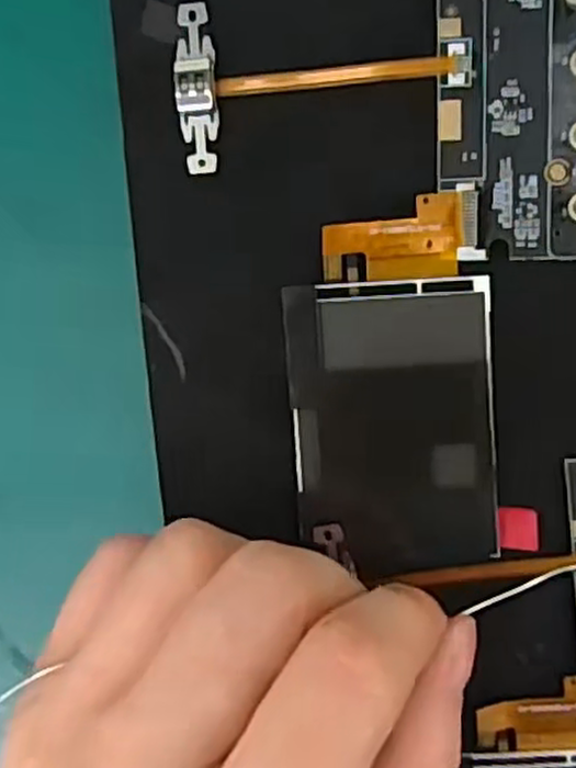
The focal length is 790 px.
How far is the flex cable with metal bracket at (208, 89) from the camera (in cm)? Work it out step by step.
Edge pixels: (177, 12), (470, 72)
Actual size ~ 6.2 cm
Size in the image = sqrt((470 - 177)**2 + (72 - 12)**2) = 299 px
Depth = focal length * actual size / size in the image = 790 * 6.2 / 299 = 16.4 cm
